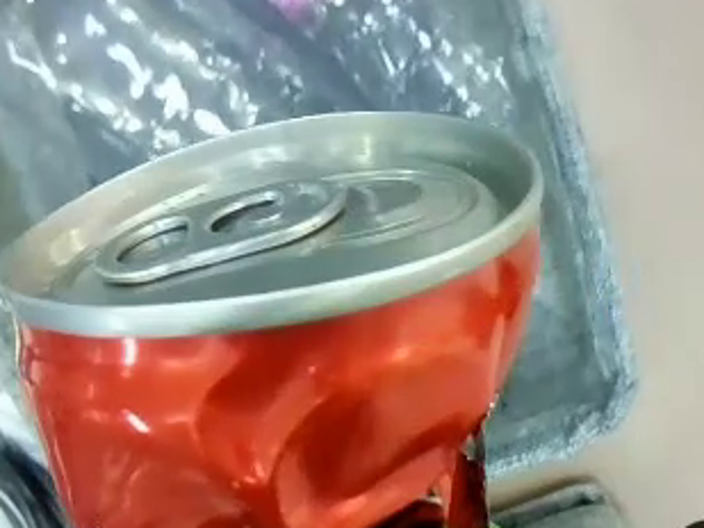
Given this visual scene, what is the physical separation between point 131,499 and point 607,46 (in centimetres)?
30.6

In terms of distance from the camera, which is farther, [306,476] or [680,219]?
[680,219]

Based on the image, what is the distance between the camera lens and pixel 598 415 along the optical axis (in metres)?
0.278

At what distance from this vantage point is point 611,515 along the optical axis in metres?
0.375

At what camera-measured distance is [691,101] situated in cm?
34.0

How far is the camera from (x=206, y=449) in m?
0.082

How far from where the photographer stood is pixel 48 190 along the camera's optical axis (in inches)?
13.02

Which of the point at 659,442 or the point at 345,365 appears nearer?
the point at 345,365

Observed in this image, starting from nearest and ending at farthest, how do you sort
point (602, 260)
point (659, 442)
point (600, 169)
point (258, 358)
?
point (258, 358) < point (602, 260) < point (600, 169) < point (659, 442)

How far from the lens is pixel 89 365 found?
8.3 centimetres

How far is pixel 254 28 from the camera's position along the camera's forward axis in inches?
11.33

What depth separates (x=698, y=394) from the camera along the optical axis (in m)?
0.383

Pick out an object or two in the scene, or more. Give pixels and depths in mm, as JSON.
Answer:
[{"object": "red can", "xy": [274, 392], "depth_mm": 82}]

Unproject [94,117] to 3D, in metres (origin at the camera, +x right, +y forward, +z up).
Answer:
(-0.104, 0.318, 0.059)

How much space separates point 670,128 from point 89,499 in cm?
32.1

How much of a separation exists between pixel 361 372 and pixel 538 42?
0.174 metres

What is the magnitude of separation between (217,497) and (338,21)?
21.6cm

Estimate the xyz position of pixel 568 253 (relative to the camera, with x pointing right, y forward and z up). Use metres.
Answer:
(0.074, 0.275, 0.004)
